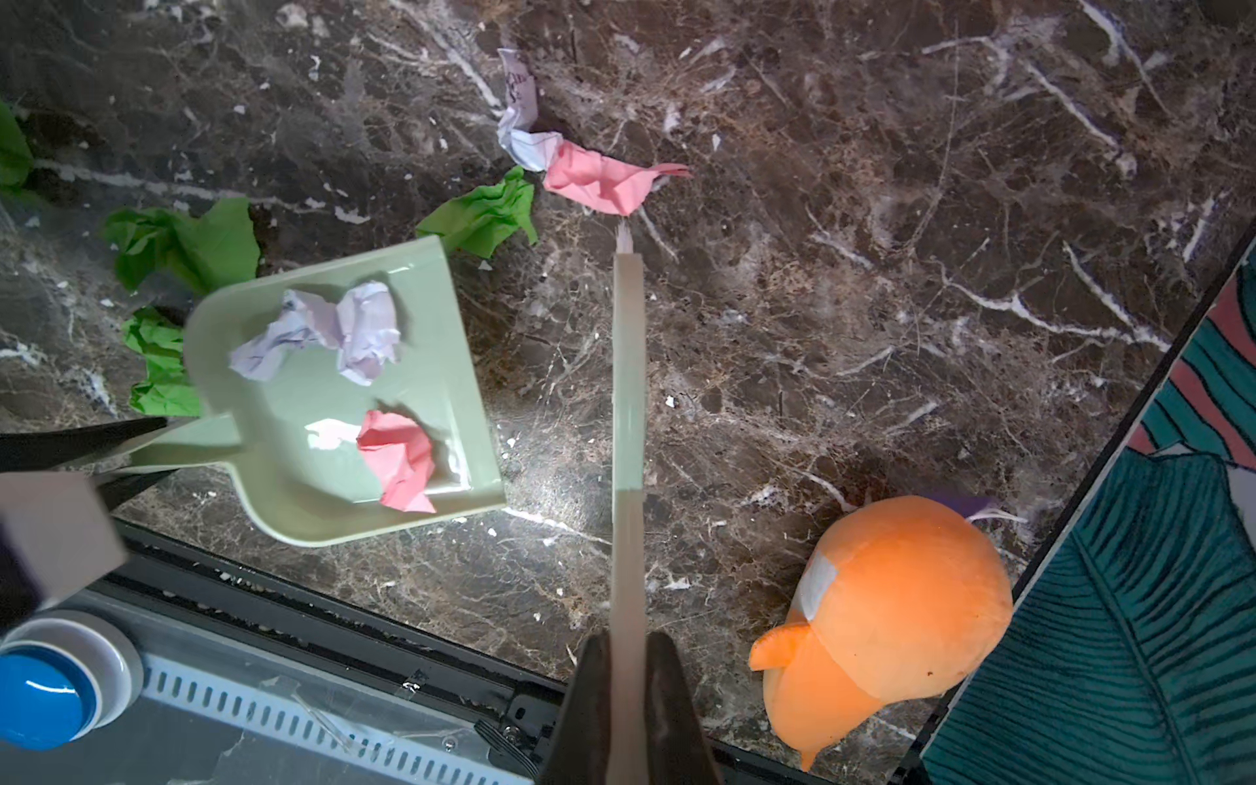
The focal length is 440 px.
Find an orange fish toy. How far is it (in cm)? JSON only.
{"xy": [900, 611], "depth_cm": 24.6}
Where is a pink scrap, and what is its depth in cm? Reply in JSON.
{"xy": [591, 178], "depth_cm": 27.2}
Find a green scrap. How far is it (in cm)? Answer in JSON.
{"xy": [477, 219], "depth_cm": 26.7}
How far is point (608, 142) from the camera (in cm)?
27.4
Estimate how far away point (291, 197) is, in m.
0.273
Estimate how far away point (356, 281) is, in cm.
20.3
